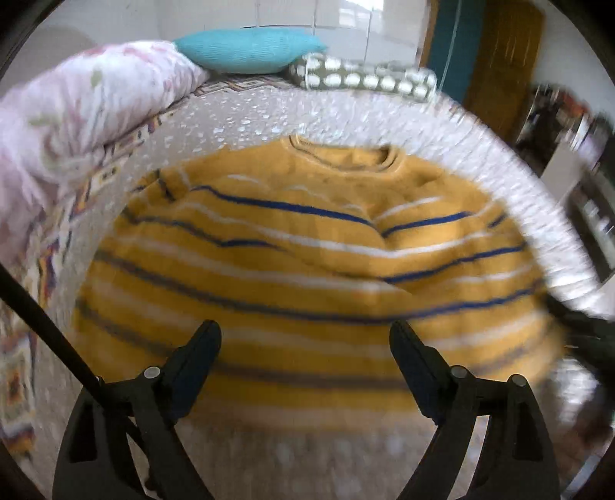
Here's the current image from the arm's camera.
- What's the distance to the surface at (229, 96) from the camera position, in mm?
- Around 438 mm.
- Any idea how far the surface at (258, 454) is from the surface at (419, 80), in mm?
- Close to 830 mm.
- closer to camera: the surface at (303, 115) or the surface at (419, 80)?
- The surface at (303, 115) sits closer.
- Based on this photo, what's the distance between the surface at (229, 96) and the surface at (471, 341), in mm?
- That's roughly 610 mm.
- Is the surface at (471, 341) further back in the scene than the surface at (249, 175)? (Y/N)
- N
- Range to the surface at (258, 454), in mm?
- About 94 mm from the camera.
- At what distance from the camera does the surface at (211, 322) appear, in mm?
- 101 mm.
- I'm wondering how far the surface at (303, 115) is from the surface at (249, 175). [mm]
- It's about 217 mm.
